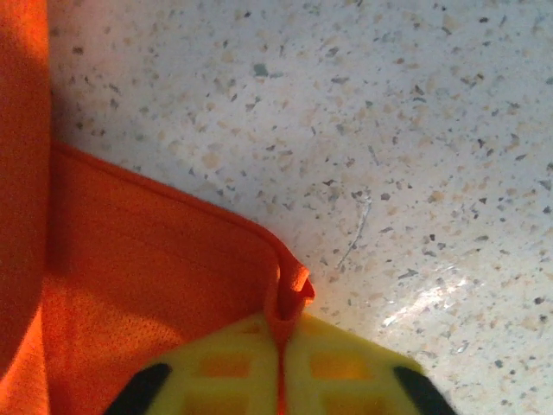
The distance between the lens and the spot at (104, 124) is 9.0 cm.
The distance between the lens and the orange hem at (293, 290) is 8.8 cm.
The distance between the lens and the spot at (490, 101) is 8.9 cm.
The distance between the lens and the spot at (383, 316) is 9.4 cm.
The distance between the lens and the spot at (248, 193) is 9.1 cm.
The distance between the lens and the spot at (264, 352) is 6.8 cm.
